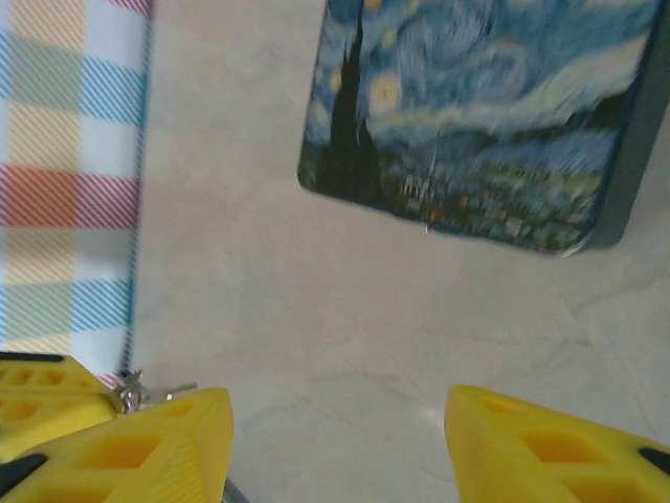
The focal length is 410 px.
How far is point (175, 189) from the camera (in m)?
0.560
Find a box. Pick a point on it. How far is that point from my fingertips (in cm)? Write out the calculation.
Where the fingertips would meet: at (336, 408), depth ≈ 9.3 cm
Box: at (482, 126), depth ≈ 18.1 cm
Ahead = object depth - fingertip depth = 18.1 - 9.3 = 8.8 cm
Right of the fingertips ≈ 6.6 cm
Down from the fingertips ≈ -9.1 cm
Distance = √(ahead² + right² + down²) = √(8.8² + 6.6² + (-9.1)²) = 14.3 cm
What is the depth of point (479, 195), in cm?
18.2
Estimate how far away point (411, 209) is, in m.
0.207
